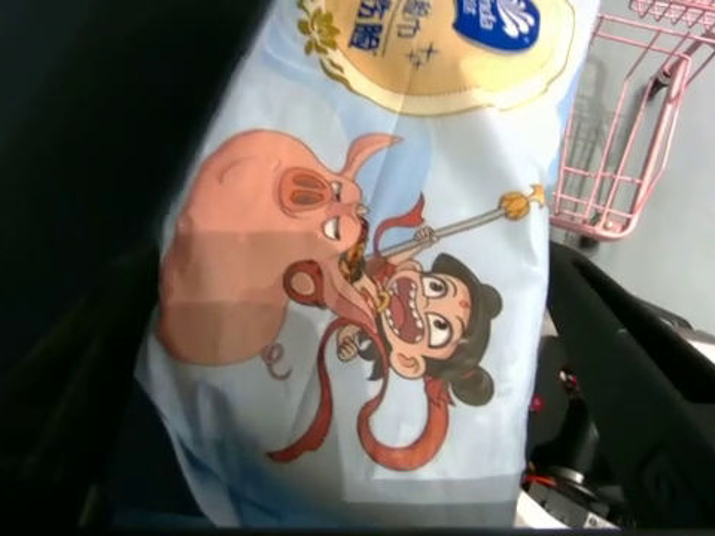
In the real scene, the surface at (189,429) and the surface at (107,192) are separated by 6.7 in, point to point.
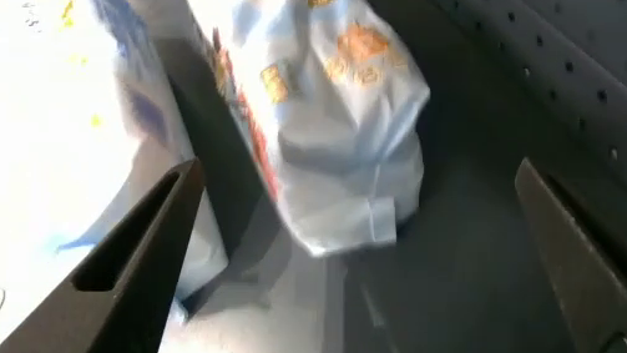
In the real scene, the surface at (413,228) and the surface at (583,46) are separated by 5.6 in, point to point.
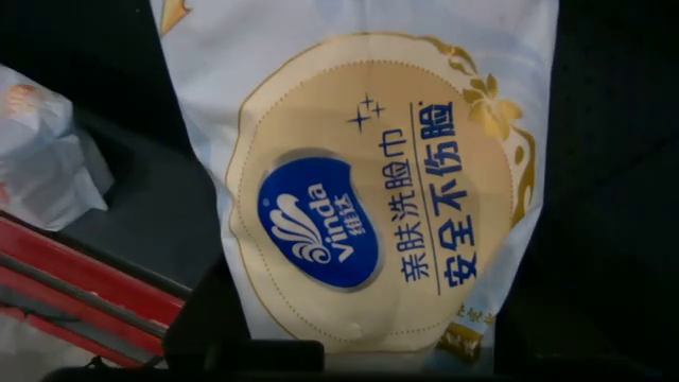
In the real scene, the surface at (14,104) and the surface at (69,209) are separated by 3.9 in, point to point.
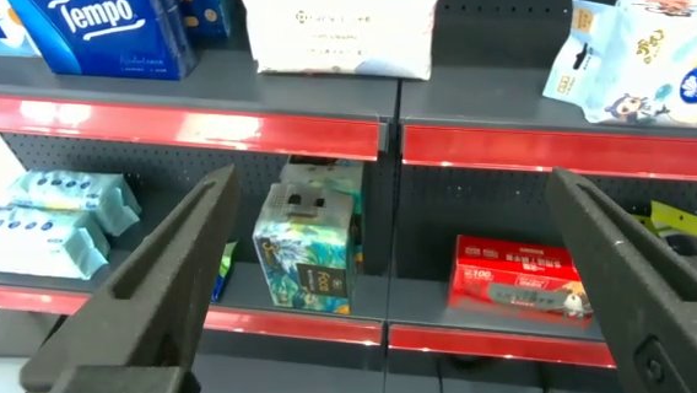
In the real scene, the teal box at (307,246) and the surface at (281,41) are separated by 10.6 in, point to point.
